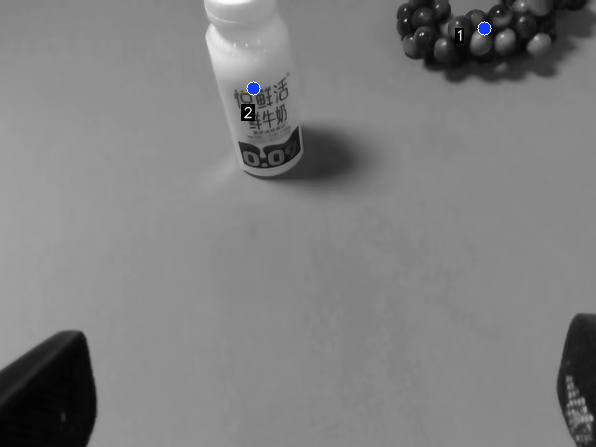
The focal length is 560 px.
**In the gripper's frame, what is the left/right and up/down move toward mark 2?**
Left by 3.1cm, up by 2.0cm.

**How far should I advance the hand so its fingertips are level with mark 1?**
33.7cm.

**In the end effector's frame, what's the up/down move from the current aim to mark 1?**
Up by 4.6cm.

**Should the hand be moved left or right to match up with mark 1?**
Right.

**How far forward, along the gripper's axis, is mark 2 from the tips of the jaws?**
23.6cm.

